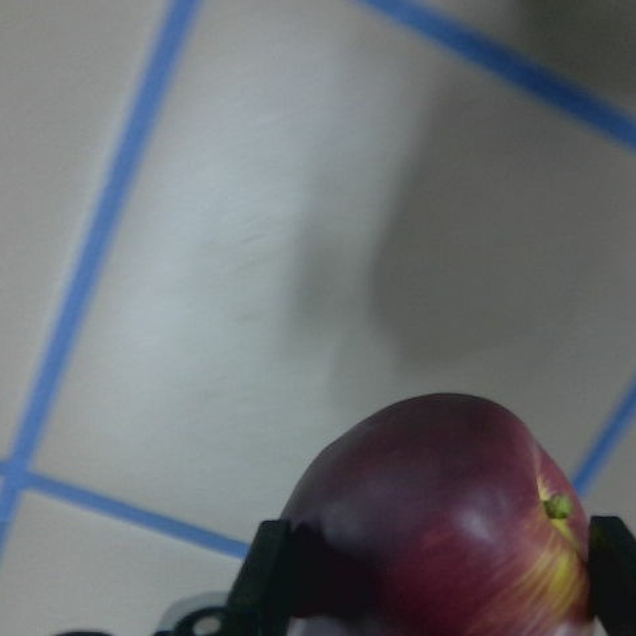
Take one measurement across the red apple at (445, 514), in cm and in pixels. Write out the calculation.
Actual size ~ 7.6 cm
Edges: (282, 514), (584, 514)
Size in the image = 584 - 282 = 302 px
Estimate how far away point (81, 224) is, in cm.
23.9
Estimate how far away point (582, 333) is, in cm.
26.5
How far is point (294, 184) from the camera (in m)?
0.241
